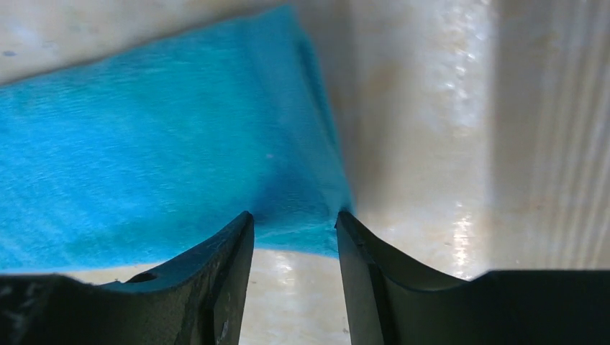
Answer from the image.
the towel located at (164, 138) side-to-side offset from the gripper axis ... 6.3 cm to the left
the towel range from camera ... 14.7 cm
